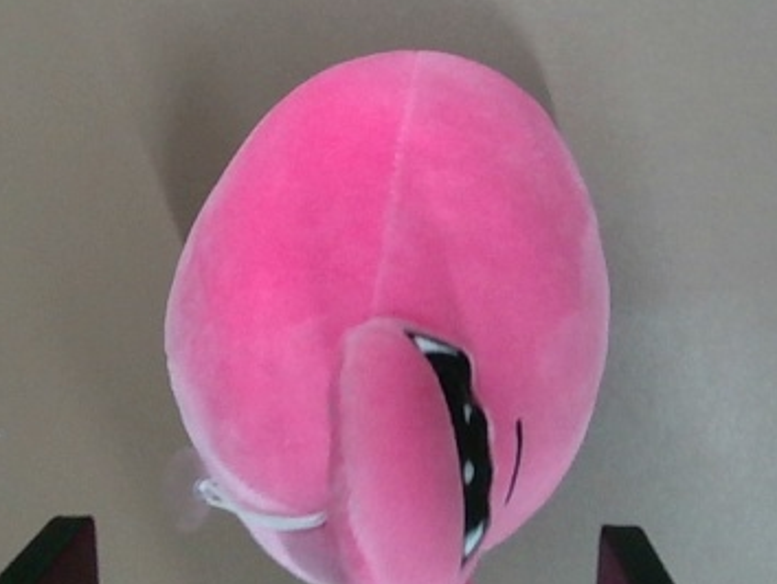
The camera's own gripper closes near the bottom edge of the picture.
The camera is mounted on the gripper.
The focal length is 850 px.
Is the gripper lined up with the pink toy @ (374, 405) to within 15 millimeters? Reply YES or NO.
NO
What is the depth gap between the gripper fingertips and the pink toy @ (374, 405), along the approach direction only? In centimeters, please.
About 0.6 centimeters along the axis.
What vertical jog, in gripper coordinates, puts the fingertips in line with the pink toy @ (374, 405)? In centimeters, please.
Shift 3.3 centimeters up.
